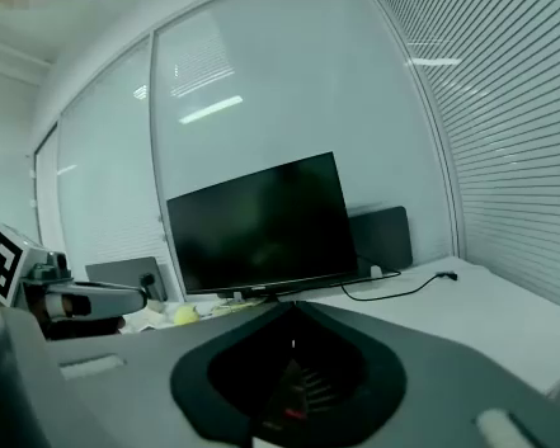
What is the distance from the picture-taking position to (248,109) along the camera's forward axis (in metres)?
0.76

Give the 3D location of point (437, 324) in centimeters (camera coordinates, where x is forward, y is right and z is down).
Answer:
(33.5, 35.7, 24.1)

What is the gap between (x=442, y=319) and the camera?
0.34 metres

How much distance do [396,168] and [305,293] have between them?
0.61 meters

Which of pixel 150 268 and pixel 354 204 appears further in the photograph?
pixel 150 268

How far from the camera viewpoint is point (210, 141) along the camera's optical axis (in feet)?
2.67

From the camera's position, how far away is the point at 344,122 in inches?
26.45

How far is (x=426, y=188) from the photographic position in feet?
2.06

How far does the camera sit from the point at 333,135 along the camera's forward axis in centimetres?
69.0

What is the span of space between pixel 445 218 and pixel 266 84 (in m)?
0.96

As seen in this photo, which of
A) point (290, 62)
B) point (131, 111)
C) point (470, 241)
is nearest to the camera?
point (470, 241)

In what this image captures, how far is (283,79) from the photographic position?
27.63 inches

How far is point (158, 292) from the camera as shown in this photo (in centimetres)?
90.0

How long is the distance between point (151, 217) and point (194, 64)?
83.8 cm

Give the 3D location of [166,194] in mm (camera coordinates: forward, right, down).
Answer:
(904, -573, -141)

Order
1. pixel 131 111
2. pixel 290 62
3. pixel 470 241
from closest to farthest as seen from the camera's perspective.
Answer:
pixel 470 241 < pixel 290 62 < pixel 131 111

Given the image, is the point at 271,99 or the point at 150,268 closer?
the point at 271,99

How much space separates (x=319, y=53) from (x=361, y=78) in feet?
0.71

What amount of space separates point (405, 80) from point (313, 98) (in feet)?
1.35

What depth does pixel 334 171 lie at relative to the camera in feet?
1.79

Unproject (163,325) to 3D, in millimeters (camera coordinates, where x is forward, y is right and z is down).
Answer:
(663, -463, 400)

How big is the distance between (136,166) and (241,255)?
0.84 m
